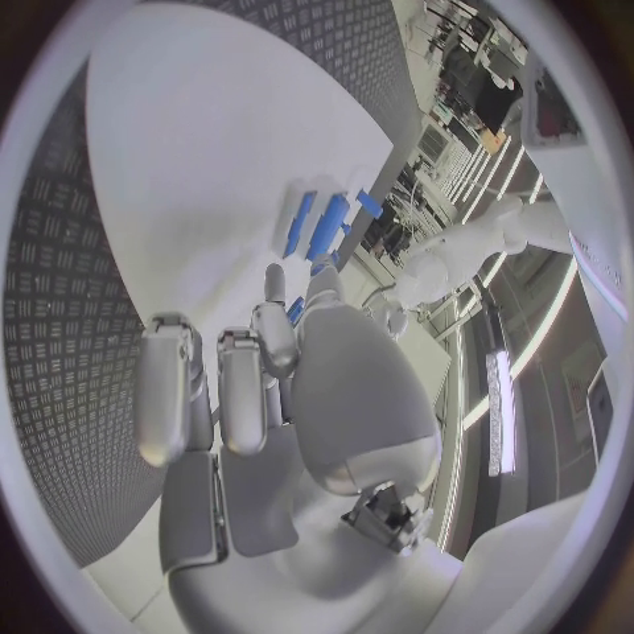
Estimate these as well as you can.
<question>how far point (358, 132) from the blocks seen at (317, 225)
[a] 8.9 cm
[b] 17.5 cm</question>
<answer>[a]</answer>
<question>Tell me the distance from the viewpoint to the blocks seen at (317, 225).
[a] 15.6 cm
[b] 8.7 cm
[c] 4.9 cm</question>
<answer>[a]</answer>
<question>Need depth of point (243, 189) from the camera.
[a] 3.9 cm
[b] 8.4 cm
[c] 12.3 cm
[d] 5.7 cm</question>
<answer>[b]</answer>
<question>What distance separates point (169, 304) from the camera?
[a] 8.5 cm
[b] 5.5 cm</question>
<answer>[a]</answer>
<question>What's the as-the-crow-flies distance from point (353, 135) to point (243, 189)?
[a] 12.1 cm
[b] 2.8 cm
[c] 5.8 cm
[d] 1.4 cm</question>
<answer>[a]</answer>
